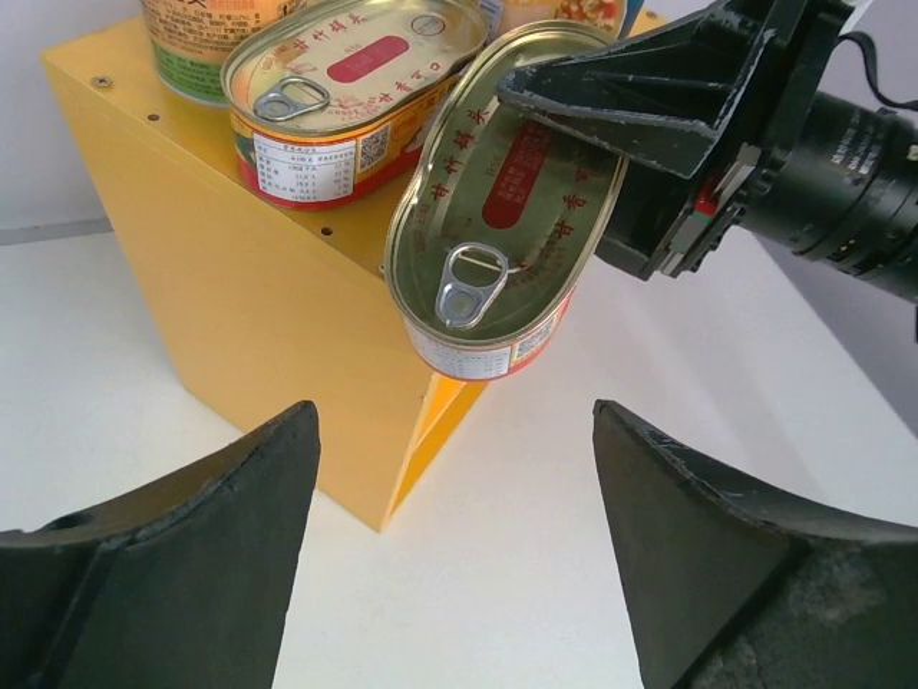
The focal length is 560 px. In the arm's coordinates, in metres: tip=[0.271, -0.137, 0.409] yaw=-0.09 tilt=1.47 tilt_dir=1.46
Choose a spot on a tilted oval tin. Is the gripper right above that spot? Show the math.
Tilted oval tin: pixel (502, 201)
Going straight down, the gripper lands at: (365, 623)
Gap right in the picture: about 0.016 m
Gap up in the picture: about 0.086 m
Picture right, in the arm's axes = (cos(yaw), sin(yaw)) = (cos(-0.09), sin(-0.09)) = (0.996, -0.090)
Picture up, in the arm's axes = (-sin(yaw), cos(yaw)) = (0.090, 0.996)
Move = gap right * picture right + gap up * picture up = 0.016 * (0.996, -0.090) + 0.086 * (0.090, 0.996) = (0.024, 0.084) m
New position = tip + move = (0.271, -0.137) + (0.024, 0.084) = (0.295, -0.053) m
Distance to move = sqrt(0.024^2 + 0.084^2) = 0.087 m
Lined up (within 0.02 m)? 0.087 >= 0.02, so no
